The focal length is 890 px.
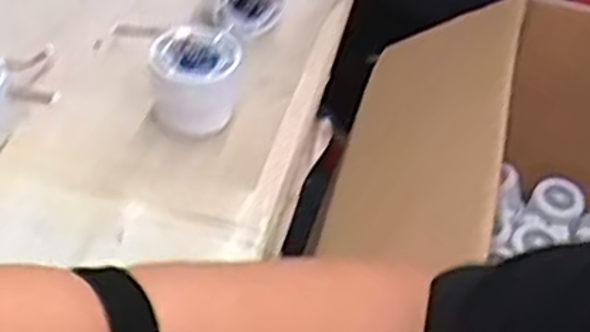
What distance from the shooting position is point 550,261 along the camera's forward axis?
14.55 inches

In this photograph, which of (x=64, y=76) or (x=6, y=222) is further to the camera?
(x=64, y=76)

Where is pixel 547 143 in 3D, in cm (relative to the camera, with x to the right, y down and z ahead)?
(31.9, -2.9, 113.1)

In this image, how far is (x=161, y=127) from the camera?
1.810ft

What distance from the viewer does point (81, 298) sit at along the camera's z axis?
321 millimetres

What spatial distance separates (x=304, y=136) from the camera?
22.79 inches

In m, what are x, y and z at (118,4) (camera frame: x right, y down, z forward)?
(-0.128, -0.117, 0.639)

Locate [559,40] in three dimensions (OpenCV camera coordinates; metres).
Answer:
(0.292, -0.139, 0.984)

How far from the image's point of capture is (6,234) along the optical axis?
47.3cm

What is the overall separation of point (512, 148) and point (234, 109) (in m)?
0.686

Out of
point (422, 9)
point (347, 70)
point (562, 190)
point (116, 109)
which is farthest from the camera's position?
point (347, 70)

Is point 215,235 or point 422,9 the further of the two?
point 422,9

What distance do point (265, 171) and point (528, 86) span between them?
63.0cm

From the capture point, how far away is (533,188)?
1067 mm

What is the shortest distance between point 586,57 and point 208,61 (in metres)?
0.589

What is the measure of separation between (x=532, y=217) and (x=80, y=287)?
0.790 m

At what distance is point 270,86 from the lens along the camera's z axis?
1.898 feet

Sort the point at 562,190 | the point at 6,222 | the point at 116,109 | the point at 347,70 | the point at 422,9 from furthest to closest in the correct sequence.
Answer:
1. the point at 347,70
2. the point at 422,9
3. the point at 562,190
4. the point at 116,109
5. the point at 6,222

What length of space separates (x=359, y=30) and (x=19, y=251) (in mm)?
965

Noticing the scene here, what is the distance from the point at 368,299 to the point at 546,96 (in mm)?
755

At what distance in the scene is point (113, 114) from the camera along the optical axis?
555 millimetres

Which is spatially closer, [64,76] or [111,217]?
[111,217]

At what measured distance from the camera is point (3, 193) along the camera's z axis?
0.498 m
